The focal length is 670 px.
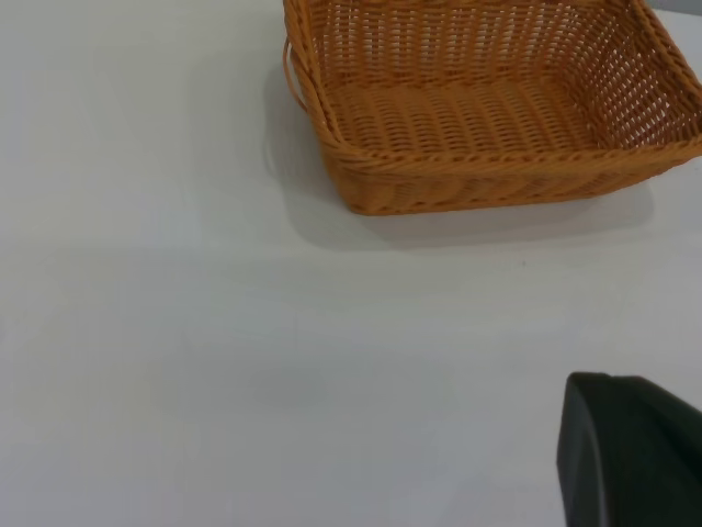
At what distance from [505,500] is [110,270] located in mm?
274

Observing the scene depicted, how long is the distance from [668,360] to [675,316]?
3.5 cm

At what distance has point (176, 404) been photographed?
0.382m

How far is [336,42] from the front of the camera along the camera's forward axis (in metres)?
0.528

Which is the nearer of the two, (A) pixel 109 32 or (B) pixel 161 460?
(B) pixel 161 460

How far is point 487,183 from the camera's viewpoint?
44.3cm

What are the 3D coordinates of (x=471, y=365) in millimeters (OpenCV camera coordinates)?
(72, 60, 429)

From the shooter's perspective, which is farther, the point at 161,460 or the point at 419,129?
the point at 419,129

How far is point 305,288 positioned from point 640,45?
0.317 metres

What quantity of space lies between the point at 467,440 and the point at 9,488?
0.249 m

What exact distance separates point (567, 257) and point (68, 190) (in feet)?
1.137

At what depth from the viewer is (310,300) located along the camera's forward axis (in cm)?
43.3

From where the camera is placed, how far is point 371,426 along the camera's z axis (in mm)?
395

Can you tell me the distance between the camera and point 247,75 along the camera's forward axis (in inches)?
21.00

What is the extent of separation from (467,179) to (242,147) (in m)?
0.169

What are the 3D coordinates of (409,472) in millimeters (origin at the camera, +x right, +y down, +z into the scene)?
(29, 115, 385)

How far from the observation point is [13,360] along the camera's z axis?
1.248 feet

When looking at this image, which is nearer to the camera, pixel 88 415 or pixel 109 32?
pixel 88 415

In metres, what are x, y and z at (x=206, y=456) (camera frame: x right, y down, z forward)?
(-0.083, 0.101, 0.370)

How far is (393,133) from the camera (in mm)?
522

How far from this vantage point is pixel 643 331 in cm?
46.2
